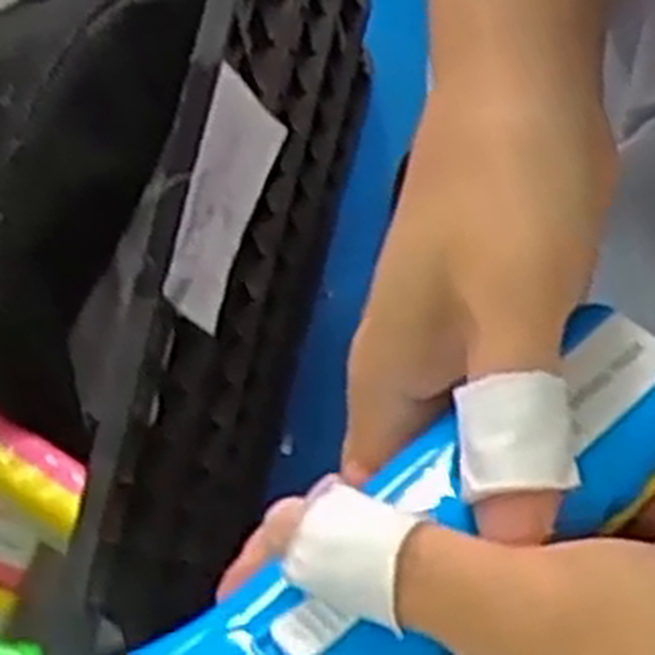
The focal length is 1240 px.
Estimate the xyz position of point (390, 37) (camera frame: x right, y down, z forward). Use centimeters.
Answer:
(5.3, -24.4, 105.5)

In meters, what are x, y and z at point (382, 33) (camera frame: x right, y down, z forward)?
(0.046, -0.246, 1.049)

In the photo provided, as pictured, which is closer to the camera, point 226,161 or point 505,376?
point 505,376

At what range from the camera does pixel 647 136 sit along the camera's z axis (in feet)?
1.21

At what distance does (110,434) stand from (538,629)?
326 millimetres

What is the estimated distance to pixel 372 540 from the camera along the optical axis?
0.23 meters

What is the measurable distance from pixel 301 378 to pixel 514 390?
0.83 metres

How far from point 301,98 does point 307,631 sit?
24.96 inches

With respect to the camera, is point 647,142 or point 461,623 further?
point 647,142

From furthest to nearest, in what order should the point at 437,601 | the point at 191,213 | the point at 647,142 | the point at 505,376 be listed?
the point at 191,213
the point at 647,142
the point at 505,376
the point at 437,601

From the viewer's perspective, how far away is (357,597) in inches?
8.97

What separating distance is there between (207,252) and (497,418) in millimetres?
353

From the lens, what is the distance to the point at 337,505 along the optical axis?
0.779 feet

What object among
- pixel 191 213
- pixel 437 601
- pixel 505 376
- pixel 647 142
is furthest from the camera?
pixel 191 213

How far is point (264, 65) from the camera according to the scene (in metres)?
0.68

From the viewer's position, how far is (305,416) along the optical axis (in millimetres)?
1082

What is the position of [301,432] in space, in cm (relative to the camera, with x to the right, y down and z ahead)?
(-2.3, 9.2, 108.4)

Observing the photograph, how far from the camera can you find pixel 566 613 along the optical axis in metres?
0.22

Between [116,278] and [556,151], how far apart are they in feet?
1.44

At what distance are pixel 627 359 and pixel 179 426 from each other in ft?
1.35

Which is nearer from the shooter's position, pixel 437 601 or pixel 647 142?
pixel 437 601

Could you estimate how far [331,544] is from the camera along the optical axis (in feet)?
0.75

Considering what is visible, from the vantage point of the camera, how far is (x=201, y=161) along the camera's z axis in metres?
0.56
